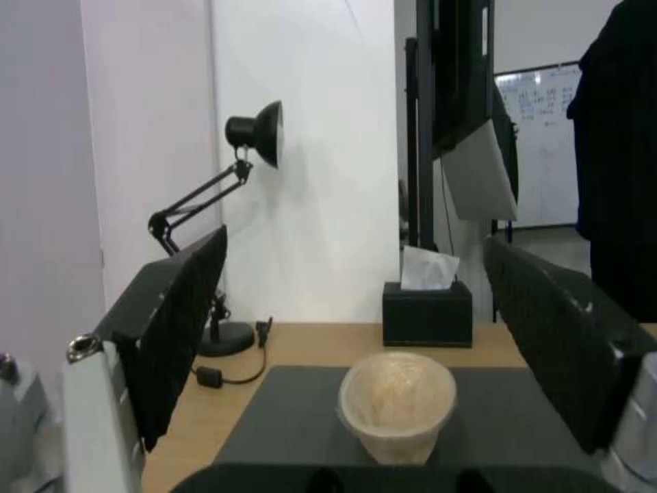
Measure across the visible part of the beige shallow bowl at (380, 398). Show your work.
Real span ≈ 14.7 cm
Edges: (343, 379), (440, 429)
Span in pixels = √((440 - 343)² + (429 - 379)²) = 109 px
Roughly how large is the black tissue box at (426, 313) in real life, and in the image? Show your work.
Real span ≈ 19.7 cm
Edges: (382, 313), (471, 313)
Span in pixels = 471 - 382 = 89 px
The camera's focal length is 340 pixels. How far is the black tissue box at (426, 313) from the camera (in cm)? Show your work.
Distance = focal length · real span / span in pixels = 340 · 19.7 / 89 = 75.3 cm
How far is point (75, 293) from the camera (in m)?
0.97
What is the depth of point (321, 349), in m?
0.80
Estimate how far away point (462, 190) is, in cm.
210.4
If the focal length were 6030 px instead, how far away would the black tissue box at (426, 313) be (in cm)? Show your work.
Distance = focal length · real span / span in pixels = 6030 · 19.7 / 89 = 1334.7 cm
